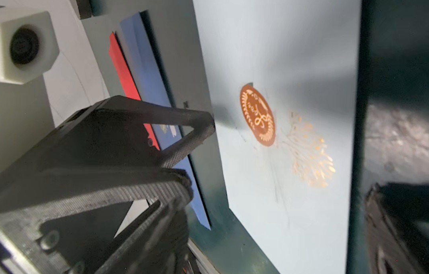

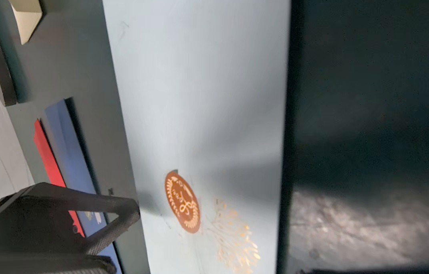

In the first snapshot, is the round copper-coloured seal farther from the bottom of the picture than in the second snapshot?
Yes
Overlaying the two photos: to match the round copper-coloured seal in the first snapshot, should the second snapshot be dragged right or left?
Right
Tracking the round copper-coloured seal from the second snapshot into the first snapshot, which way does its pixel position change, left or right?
Right
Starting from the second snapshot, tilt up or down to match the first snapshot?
Down
